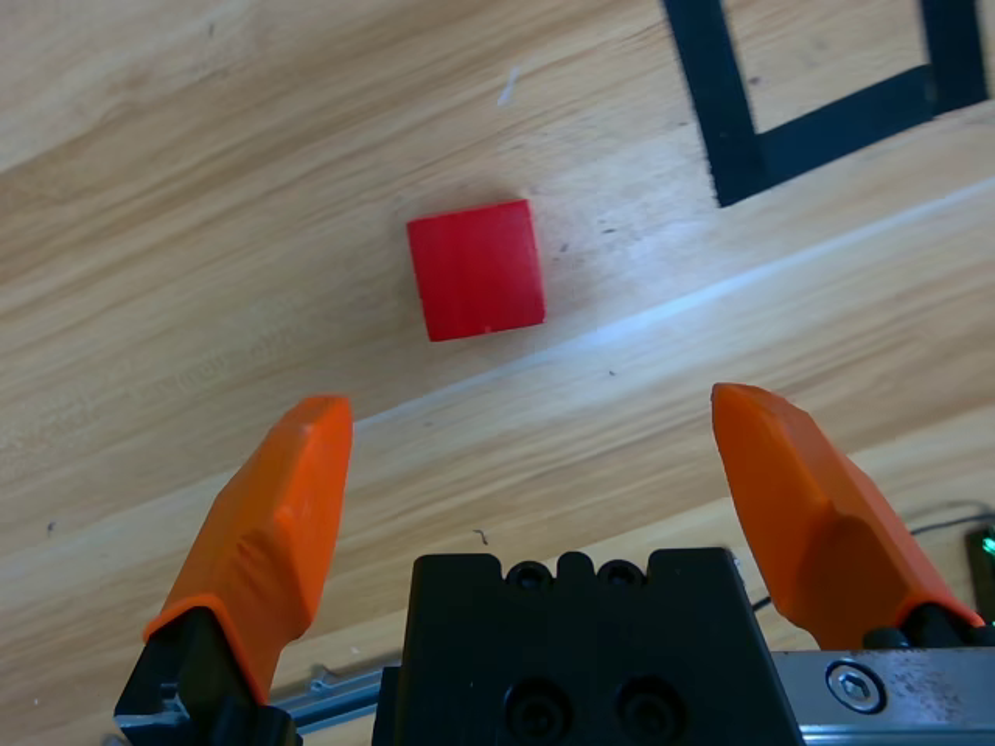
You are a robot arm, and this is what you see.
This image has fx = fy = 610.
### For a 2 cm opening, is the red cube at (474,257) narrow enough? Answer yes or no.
No

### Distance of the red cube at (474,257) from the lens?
19.4 cm

